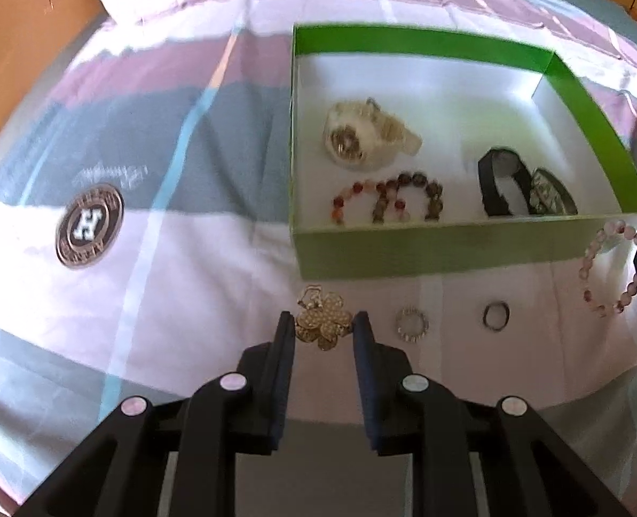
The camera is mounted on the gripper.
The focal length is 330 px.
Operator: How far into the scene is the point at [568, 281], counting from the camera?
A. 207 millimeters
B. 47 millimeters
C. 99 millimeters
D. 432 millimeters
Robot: A.
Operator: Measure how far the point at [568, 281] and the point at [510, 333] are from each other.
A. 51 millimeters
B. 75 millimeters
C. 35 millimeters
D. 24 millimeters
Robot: B.
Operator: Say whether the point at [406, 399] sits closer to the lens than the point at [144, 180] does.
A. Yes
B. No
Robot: A.
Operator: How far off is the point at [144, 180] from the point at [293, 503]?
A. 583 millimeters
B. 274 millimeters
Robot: B.
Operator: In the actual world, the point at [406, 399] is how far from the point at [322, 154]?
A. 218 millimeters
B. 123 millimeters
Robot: A.
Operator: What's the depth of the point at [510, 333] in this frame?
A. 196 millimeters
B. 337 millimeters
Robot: A.
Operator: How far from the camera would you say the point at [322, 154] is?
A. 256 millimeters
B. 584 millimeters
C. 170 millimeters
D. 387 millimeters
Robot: A.
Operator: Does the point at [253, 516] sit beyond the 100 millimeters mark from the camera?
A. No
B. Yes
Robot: B.
